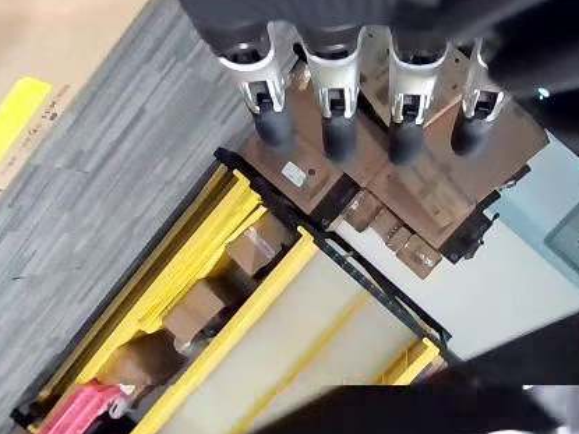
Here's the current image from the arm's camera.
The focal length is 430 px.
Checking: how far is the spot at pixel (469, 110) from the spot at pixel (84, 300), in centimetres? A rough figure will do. I'd say 196 centimetres.
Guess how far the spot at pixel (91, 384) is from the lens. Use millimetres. 2010 millimetres from the camera.
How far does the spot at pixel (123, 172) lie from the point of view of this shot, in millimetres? The depth is 1498 millimetres.
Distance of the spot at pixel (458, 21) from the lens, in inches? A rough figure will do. 3 inches, roughly.
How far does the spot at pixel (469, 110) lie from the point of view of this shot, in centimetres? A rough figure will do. It's roughly 18 centimetres from the lens.
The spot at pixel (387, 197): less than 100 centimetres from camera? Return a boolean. false
